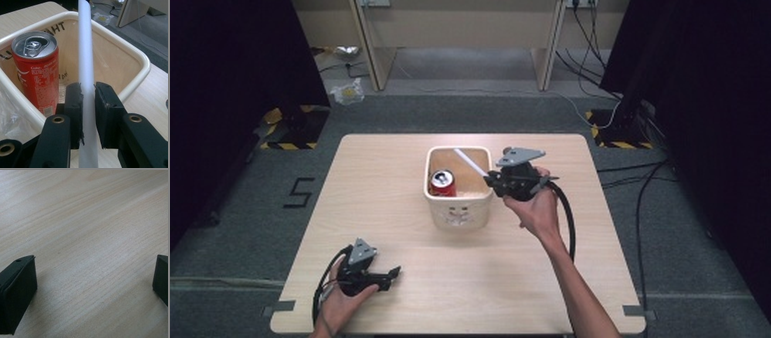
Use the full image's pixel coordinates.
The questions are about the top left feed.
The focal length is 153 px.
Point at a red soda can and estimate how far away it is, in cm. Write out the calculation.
Pixel: (38, 70)
Edge pixels: (17, 74), (58, 74)
Apparent size = 58 - 17 = 41 px
Actual size: about 5.2 cm
Distance from the camera = focal length * actual size / apparent size = 153 * 5.2 / 41 = 19.4 cm
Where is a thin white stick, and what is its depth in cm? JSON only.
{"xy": [85, 57], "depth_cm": 11.6}
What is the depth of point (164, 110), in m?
0.323
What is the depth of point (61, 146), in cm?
5.4
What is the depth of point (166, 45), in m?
1.513
